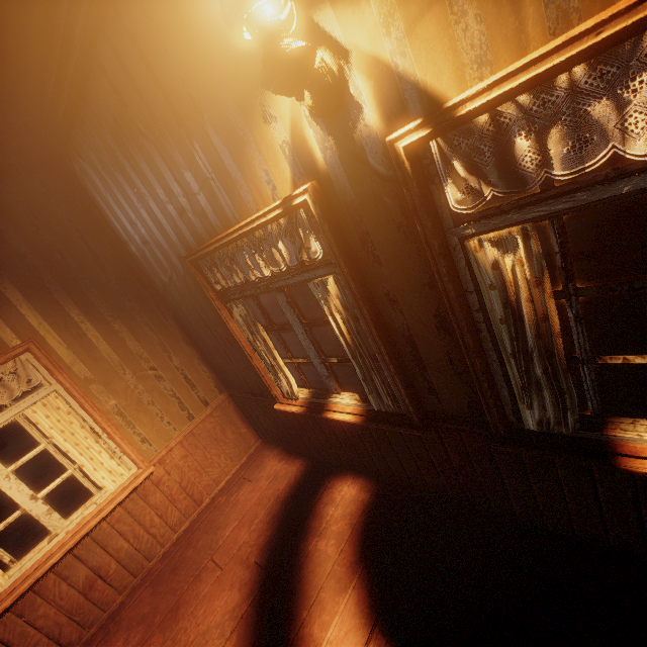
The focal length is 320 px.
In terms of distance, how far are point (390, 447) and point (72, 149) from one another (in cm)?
377

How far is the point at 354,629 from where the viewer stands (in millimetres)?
2045

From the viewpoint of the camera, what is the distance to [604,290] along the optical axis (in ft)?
3.96

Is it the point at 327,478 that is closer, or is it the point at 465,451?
the point at 465,451

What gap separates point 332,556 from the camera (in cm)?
253

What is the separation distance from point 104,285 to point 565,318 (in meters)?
6.33

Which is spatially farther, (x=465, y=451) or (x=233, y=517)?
(x=233, y=517)

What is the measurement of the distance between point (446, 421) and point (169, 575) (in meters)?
3.06

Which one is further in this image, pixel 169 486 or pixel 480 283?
pixel 169 486

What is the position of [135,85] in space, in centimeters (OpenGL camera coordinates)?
(-115, 146, -198)

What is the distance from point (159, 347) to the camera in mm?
3541

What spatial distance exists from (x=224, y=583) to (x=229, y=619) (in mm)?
307

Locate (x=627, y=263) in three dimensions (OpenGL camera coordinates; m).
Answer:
(5.29, 1.05, -5.64)

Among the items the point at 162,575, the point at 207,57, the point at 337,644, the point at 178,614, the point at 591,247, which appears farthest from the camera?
the point at 591,247

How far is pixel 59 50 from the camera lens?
2.07 meters

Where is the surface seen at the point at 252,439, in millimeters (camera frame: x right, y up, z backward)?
(-925, -1503, -4199)

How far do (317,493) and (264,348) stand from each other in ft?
5.03

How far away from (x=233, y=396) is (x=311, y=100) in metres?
3.37

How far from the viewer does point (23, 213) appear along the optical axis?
285cm

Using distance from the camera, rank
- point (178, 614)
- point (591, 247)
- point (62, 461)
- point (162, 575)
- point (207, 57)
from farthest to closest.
point (591, 247) > point (162, 575) > point (62, 461) > point (178, 614) > point (207, 57)

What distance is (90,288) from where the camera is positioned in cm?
315

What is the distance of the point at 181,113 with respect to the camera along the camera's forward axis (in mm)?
1897

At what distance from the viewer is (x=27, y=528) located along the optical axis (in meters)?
7.34
